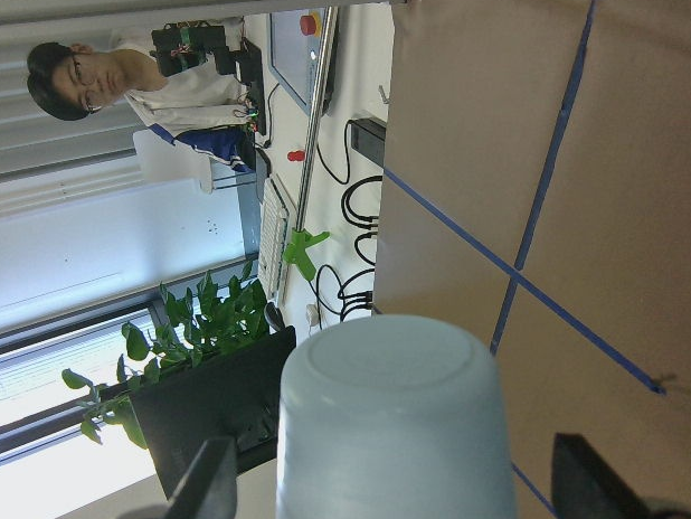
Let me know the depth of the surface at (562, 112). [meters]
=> ~0.405 meters
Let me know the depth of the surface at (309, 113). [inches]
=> ~35.7 inches
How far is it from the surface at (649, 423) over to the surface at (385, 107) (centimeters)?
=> ~52.1 centimeters
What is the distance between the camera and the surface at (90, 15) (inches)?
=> ~15.4 inches
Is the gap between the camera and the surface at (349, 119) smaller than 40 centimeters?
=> No
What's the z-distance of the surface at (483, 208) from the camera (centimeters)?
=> ~52.1 centimeters
